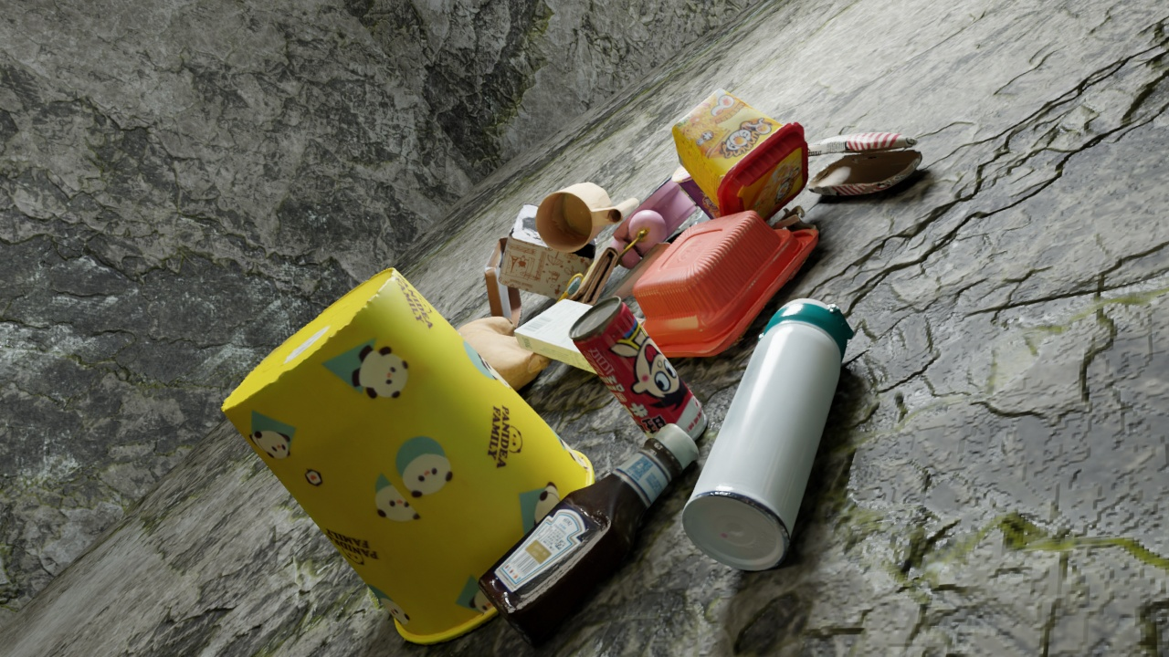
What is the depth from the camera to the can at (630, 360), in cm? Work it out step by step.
Edges: (594, 304), (697, 439)
True size parallel to the image plane ≈ 14.1 cm
Size in pixels = √((697 - 594)² + (439 - 304)²) = 170 px
Focal length ≈ 840 px
Distance = focal length × true size / size in pixels = 840 × 14.1 / 170 = 69.7 cm
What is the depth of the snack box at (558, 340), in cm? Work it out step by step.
Edges: (515, 330), (594, 371)
True size parallel to the image plane ≈ 10.4 cm
Size in pixels = √((594 - 515)² + (371 - 330)²) = 89 px
Distance = focal length × true size / size in pixels = 840 × 10.4 / 89 = 98.2 cm
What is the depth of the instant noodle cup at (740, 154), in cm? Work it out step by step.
Edges: (677, 152), (808, 152)
True size parallel to the image plane ≈ 14.4 cm
Size in pixels = 808 - 677 = 131 px
Distance = focal length × true size / size in pixels = 840 × 14.4 / 131 = 92.3 cm
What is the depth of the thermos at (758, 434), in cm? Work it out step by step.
Edges: (806, 298), (724, 564)
True size parallel to the image plane ≈ 19.6 cm
Size in pixels = √((806 - 724)² + (564 - 298)²) = 278 px
Distance = focal length × true size / size in pixels = 840 × 19.6 / 278 = 59.2 cm
